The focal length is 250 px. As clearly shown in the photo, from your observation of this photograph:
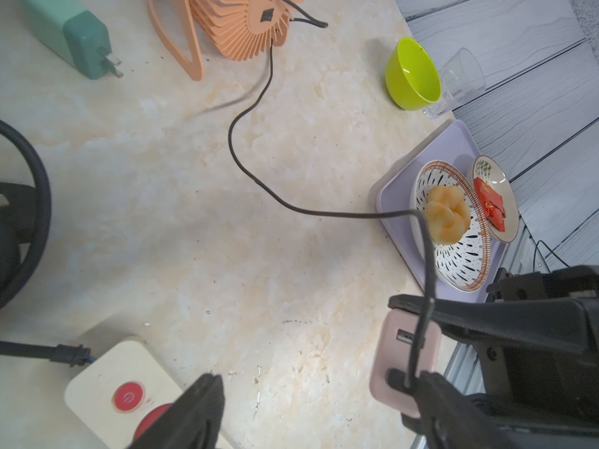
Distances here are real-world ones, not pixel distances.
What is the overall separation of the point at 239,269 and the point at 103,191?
0.407 feet

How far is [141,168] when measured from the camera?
22.7 cm

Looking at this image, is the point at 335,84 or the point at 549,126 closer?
the point at 335,84

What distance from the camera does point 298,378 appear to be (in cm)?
24.7

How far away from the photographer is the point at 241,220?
0.850 feet

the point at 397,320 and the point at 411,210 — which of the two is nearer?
the point at 397,320

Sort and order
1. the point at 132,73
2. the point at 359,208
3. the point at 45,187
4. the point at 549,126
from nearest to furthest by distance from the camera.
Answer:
the point at 45,187 < the point at 132,73 < the point at 359,208 < the point at 549,126

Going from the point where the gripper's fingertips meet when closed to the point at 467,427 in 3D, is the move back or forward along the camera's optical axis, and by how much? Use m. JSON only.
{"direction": "back", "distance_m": 0.032}

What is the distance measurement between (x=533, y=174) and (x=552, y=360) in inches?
25.51

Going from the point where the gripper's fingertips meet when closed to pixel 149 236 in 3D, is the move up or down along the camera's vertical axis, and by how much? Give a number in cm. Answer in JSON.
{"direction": "up", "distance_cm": 4.5}

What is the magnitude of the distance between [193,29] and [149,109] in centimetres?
7.6

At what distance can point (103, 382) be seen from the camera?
0.530 feet

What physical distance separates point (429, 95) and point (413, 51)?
7.7 cm

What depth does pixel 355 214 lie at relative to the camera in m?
0.331

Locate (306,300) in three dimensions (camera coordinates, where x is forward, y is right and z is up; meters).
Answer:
(0.272, 0.009, -0.078)

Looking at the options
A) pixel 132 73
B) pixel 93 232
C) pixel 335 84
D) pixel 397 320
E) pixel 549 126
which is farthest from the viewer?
pixel 549 126

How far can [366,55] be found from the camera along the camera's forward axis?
44.3 cm

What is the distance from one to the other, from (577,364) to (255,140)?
29.4 centimetres

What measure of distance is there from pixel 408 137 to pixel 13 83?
479mm

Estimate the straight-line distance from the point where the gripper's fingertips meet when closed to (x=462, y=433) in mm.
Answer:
49

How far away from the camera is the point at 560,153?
0.529 metres

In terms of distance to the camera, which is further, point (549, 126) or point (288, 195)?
point (549, 126)

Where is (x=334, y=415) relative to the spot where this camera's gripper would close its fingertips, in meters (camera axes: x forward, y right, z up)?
(0.162, 0.032, -0.133)

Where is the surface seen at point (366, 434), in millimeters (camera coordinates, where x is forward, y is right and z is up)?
(268, 75, -220)

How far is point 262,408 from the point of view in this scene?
0.736 ft

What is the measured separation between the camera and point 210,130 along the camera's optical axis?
0.877ft

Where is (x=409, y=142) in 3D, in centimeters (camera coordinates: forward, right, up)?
(44.6, 19.9, 13.6)
